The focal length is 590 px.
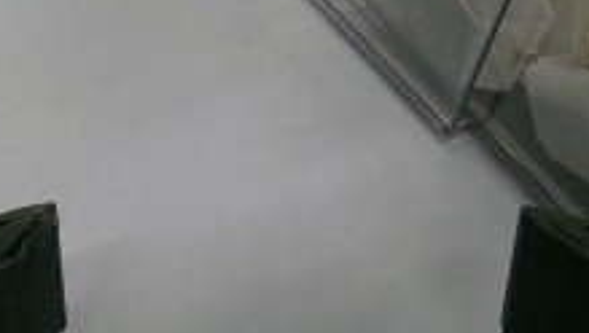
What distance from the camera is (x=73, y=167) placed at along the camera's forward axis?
0.141 m

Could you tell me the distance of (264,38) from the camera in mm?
178

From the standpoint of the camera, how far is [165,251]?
0.129 metres

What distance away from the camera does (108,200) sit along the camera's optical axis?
0.136 meters

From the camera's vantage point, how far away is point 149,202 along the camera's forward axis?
0.448 feet

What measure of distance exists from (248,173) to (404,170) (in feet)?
0.127

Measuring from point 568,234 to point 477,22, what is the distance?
0.063m

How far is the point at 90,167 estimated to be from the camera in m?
0.142

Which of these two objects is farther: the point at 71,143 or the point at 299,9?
the point at 299,9

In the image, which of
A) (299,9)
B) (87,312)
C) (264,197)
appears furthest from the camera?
(299,9)

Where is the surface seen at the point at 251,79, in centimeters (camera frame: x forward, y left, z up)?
(16.6, 1.3, 2.4)

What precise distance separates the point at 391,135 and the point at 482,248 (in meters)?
0.038

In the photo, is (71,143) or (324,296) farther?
(71,143)

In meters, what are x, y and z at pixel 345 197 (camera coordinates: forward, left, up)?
(0.143, -0.012, -0.008)

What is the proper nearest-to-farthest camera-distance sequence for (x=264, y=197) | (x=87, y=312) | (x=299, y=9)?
(x=87, y=312) < (x=264, y=197) < (x=299, y=9)

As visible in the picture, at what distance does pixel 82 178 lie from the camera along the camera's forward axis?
0.139m

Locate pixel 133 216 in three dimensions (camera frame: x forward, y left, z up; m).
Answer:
(0.134, 0.038, -0.012)

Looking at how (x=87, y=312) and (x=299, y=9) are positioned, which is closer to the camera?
(x=87, y=312)

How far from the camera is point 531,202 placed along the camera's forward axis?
0.477ft

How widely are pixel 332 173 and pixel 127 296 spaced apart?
0.191 ft

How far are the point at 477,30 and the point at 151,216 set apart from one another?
84 mm

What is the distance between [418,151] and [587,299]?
7.6 centimetres

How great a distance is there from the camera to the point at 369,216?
14.0 cm
